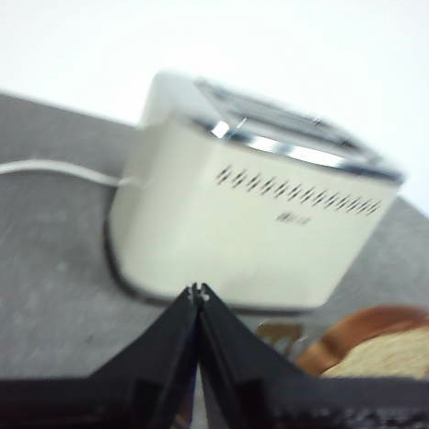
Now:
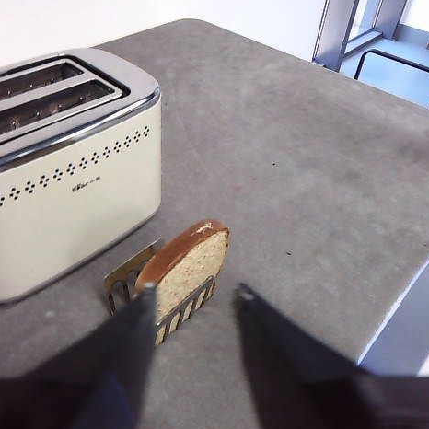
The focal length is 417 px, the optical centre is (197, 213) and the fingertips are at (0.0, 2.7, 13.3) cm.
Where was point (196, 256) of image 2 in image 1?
[412, 346]
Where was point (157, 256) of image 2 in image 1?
[361, 316]
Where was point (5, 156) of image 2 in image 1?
[253, 140]
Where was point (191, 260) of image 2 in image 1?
[403, 346]
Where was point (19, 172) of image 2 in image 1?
[256, 163]
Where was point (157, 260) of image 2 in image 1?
[363, 318]
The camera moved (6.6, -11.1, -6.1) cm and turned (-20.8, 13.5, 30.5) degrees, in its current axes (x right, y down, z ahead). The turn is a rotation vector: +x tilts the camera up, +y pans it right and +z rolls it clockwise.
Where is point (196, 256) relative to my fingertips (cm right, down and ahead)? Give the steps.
Match in image 1: (412, 346)
Lens distortion: small
With the camera's turn undone = (412, 346) rotated by (20.8, -13.5, -30.5) degrees = (297, 101)
Shift in y = 101 - 256 = -155 px
Pixels from centre = 101 - 213 = -112 px
Depth = (focal length · move down - pixels from centre · move ahead) / shift = (417 · (-11.1) - (-112) · (-6.1)) / (-155) = (-4628.7 - 683.2) / (-155) = -5311.9 / (-155) = 34.3 cm
Right of the camera = (x - centre x) · depth / focal length = (196 - 197) · 34.3 / 417 = -0.1 cm
Down from the camera = (y - centre y) · depth / focal length = (256 - 213) · 34.3 / 417 = 3.5 cm
From the fingertips = (right, down, depth) - fingertips = (-0.1, 3.5, 34.3) - (0.0, 2.7, 13.3) = (-0.1, 0.8, 21.0) cm
Would closing now pinch that exact spot? no
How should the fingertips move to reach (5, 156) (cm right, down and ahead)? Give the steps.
Match in image 1: (253, 140)
Lens distortion: small
With the camera's turn undone = (253, 140) rotated by (20.8, -13.5, -30.5) degrees = (62, -24)
Shift in y = -24 - 156 = -180 px
Pixels from centre = -24 - 213 = -237 px
Depth = (focal length · move down - pixels from centre · move ahead) / shift = (417 · (-11.1) - (-237) · (-6.1)) / (-180) = (-4628.7 - 1445.7) / (-180) = -6074.4 / (-180) = 33.7 cm
Right of the camera = (x - centre x) · depth / focal length = (5 - 197) · 33.7 / 417 = -15.5 cm
Down from the camera = (y - centre y) · depth / focal length = (156 - 213) · 33.7 / 417 = -4.6 cm
From the fingertips = (right, down, depth) - fingertips = (-15.5, -4.6, 33.7) - (0.0, 2.7, 13.3) = (-15.5, -7.3, 20.4) cm
Would closing now pinch that exact spot? no
